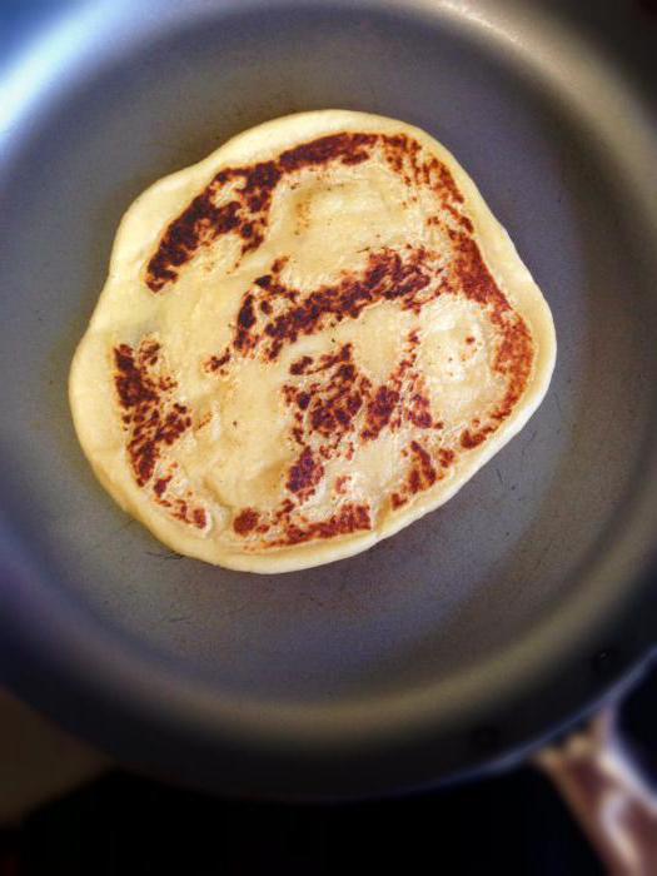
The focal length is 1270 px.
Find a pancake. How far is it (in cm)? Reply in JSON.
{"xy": [307, 343], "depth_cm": 44.1}
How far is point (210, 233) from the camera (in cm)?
45.1
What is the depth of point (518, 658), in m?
0.44
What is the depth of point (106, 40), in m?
0.49
